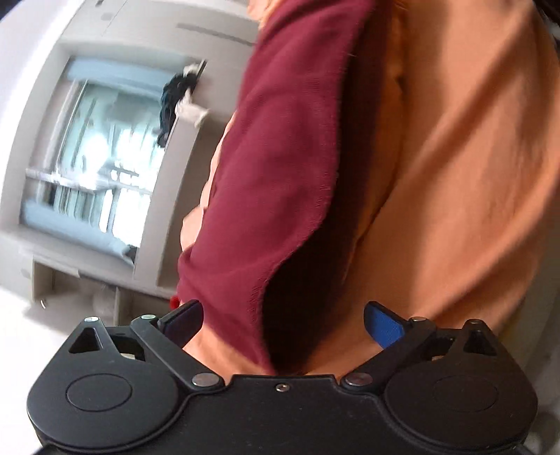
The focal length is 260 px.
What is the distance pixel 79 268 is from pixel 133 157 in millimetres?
1468

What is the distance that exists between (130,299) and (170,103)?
1.729 metres

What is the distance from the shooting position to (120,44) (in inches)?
55.22

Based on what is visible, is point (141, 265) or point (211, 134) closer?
point (141, 265)

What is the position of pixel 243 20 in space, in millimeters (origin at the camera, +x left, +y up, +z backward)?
(324, 1786, -1551)

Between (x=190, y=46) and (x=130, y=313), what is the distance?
2.378 metres

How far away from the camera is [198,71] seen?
1605mm

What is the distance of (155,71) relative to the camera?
6.118ft

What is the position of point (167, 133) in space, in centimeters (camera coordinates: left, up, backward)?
(88.6, 82.2, -174.6)

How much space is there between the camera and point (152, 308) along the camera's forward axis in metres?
2.373

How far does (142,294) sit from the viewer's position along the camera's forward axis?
1603mm

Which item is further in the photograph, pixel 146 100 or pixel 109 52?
pixel 146 100

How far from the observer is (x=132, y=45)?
4.703 feet

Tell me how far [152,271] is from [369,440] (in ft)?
6.667

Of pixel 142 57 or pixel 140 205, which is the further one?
pixel 140 205

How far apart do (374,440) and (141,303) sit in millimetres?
2738

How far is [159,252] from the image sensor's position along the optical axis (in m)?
1.792

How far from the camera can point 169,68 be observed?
184.0 cm

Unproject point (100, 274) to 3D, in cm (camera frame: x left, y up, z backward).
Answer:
(134.9, -25.2, -159.1)

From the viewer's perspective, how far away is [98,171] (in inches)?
91.46

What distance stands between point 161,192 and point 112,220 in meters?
0.971
